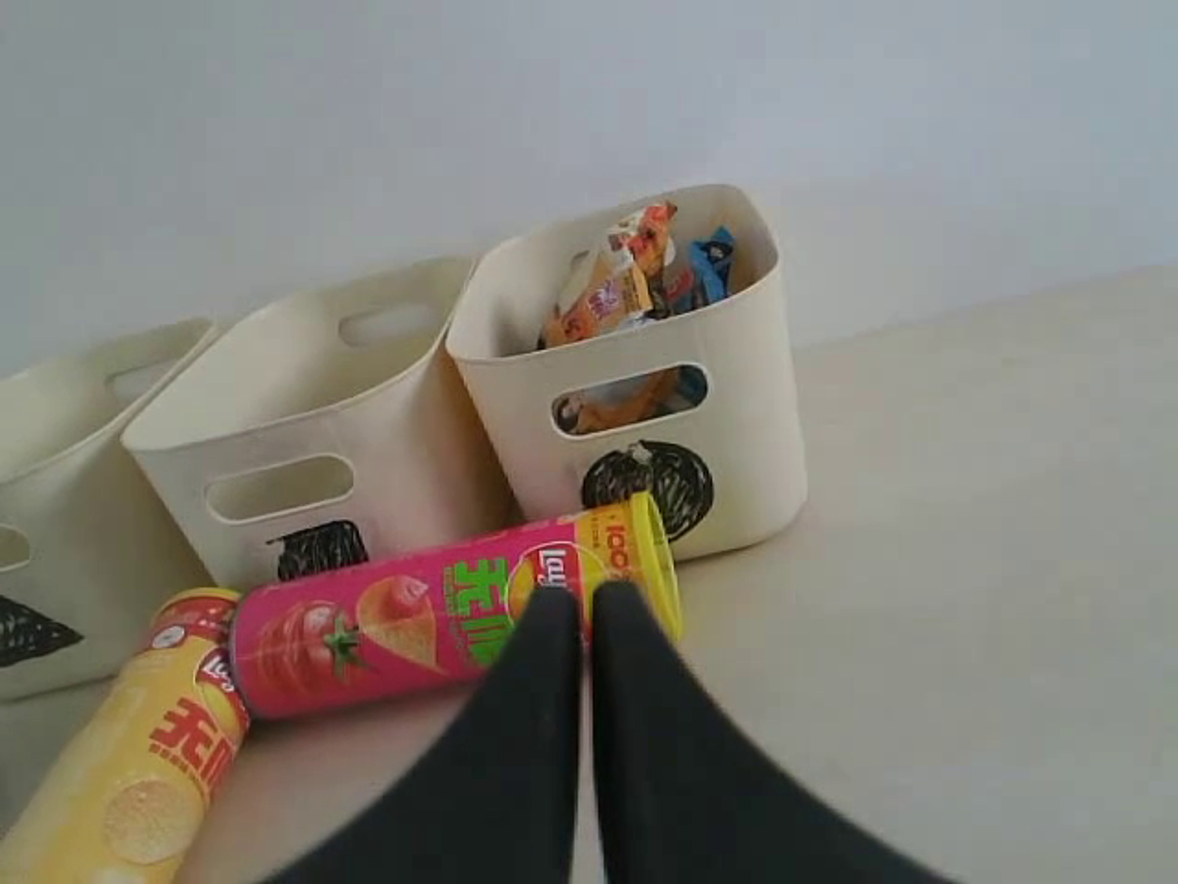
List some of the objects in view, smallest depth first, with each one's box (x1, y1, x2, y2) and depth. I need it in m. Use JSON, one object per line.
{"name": "yellow snack canister", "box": [0, 587, 248, 884], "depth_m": 0.364}
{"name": "pink snack canister", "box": [230, 492, 681, 718], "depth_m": 0.423}
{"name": "white storage basket", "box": [123, 258, 512, 589], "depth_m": 0.442}
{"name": "white storage basket", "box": [447, 184, 806, 558], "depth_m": 0.460}
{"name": "white storage basket", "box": [0, 320, 215, 700], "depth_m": 0.503}
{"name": "orange snack bag", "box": [539, 203, 676, 348], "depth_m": 0.523}
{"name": "blue snack bag", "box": [674, 227, 734, 315], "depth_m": 0.580}

